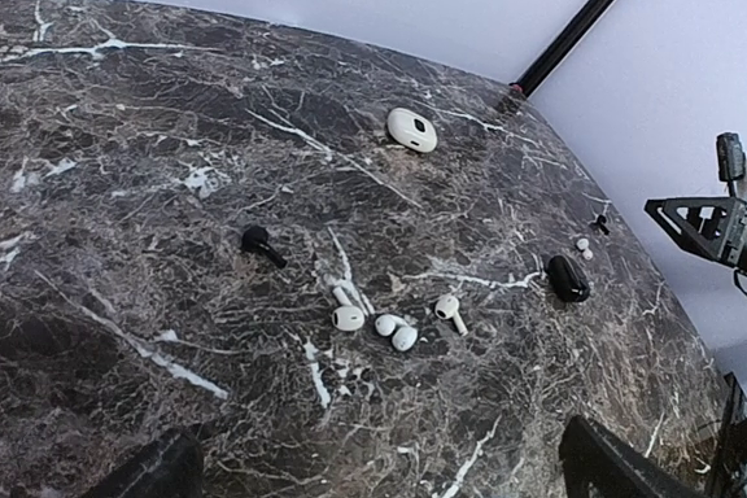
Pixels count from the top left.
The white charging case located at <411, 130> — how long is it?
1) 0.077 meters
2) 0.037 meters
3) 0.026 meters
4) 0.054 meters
4) 0.054 meters
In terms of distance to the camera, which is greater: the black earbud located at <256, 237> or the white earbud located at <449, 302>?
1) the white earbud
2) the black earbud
1) the white earbud
